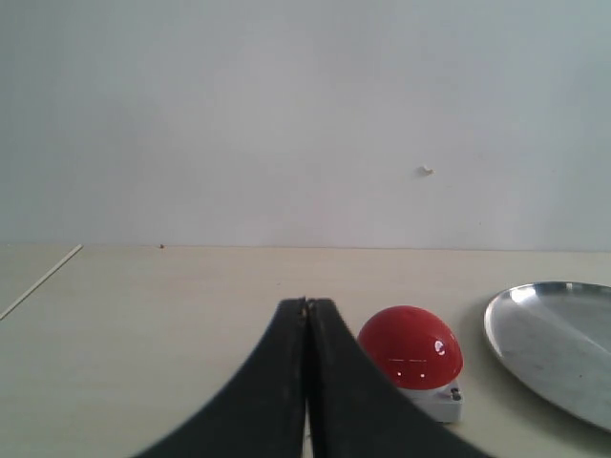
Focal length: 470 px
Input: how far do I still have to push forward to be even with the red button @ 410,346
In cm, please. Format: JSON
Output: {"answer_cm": 23}
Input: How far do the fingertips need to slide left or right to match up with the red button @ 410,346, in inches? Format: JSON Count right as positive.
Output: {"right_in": 3}
